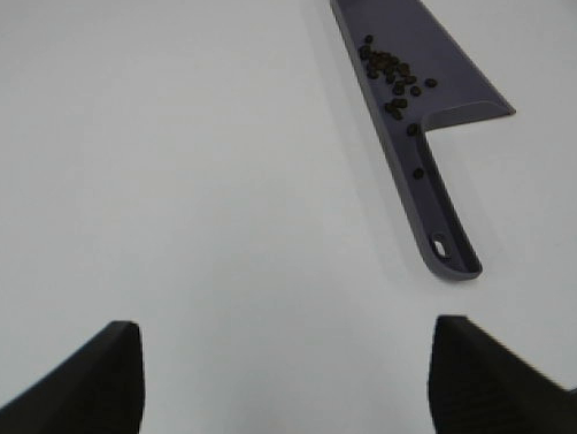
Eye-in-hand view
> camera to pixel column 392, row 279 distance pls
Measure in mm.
385
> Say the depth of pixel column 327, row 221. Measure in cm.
41.5
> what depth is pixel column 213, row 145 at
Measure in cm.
46.1
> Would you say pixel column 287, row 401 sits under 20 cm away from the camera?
Nope
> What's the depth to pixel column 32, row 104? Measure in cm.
49.7
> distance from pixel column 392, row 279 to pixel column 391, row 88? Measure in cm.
18.5
